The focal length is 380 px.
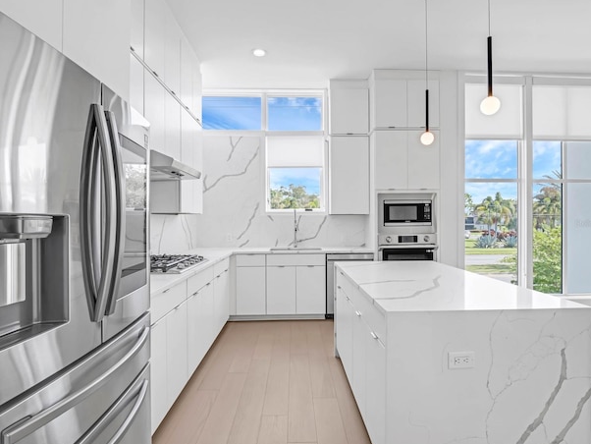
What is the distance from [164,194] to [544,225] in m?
4.69

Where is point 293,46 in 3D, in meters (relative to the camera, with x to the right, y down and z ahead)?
(-0.03, -1.85, 4.06)

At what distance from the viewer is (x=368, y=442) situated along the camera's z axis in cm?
215

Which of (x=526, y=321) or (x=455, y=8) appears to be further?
(x=455, y=8)

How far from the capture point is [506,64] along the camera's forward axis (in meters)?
4.58

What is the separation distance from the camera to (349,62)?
14.7 feet

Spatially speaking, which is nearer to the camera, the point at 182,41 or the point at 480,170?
the point at 182,41

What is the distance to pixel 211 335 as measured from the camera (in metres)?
3.62

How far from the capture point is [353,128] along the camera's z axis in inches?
196

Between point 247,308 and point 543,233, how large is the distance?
12.9 ft

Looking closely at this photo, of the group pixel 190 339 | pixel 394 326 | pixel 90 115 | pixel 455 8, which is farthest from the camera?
pixel 455 8

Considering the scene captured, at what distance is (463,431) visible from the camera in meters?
1.67

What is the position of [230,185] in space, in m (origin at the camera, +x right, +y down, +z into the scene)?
(-0.91, -0.51, 5.38)

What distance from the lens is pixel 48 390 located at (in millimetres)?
897

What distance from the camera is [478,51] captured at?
4.21 metres

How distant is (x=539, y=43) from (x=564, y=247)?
2598 mm

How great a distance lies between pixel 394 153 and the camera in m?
4.70

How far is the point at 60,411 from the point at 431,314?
4.46 feet

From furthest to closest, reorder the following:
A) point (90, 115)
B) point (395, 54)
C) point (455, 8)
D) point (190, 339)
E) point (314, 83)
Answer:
point (314, 83), point (395, 54), point (455, 8), point (190, 339), point (90, 115)

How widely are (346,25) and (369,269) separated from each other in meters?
2.35

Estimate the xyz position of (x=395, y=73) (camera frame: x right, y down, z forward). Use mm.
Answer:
(1217, -1816, 4687)

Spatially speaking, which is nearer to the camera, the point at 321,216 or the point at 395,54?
the point at 395,54

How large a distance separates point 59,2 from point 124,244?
0.71 m
